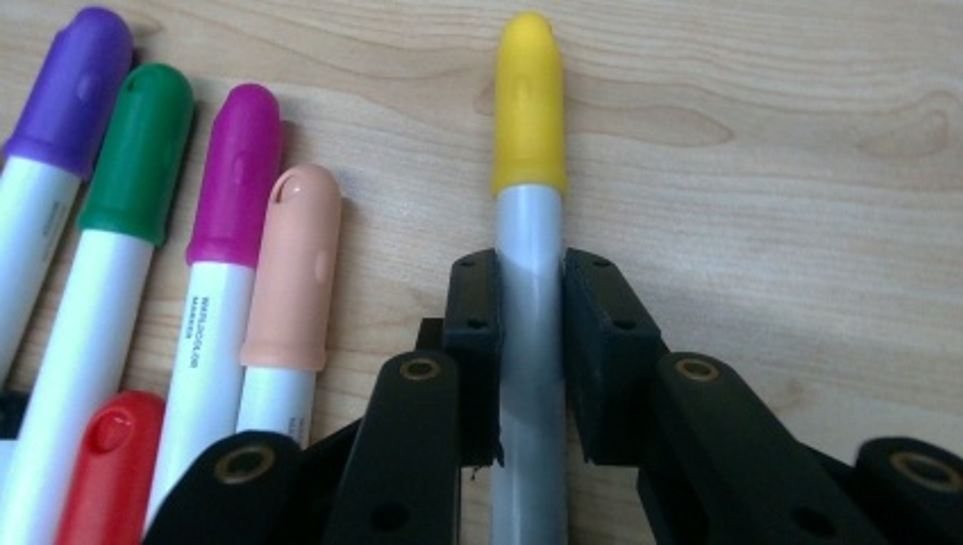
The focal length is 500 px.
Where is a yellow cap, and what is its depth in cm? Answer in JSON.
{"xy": [530, 123], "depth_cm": 9.7}
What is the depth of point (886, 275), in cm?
10.8
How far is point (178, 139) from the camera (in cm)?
12.5
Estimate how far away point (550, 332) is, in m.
0.090
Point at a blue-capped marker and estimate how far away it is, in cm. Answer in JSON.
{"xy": [57, 135], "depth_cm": 12.3}
